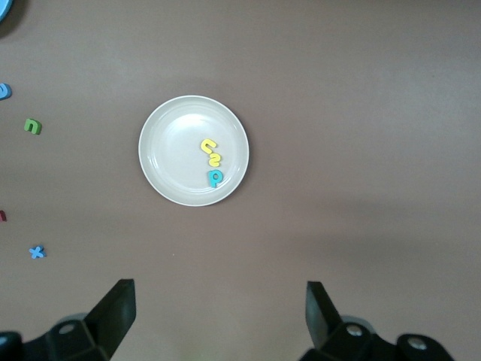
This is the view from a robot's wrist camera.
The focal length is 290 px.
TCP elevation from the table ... 393 mm.
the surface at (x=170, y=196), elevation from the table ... 19 mm.
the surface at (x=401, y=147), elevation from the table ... 0 mm.
